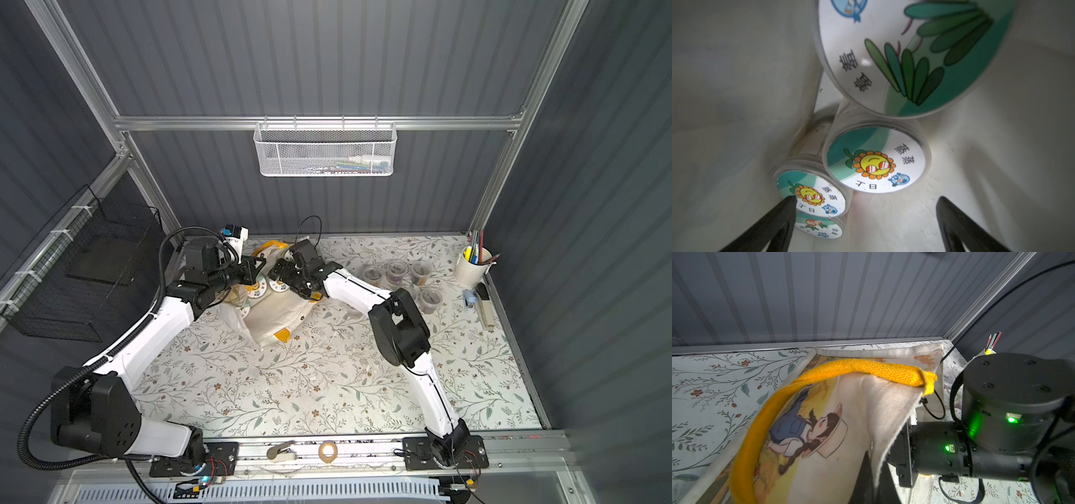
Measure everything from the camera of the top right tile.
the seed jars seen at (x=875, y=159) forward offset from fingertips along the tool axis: 2.0 centimeters.
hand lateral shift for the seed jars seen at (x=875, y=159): 0.5 centimeters right.
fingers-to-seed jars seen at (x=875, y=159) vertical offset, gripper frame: 2.0 centimeters up.
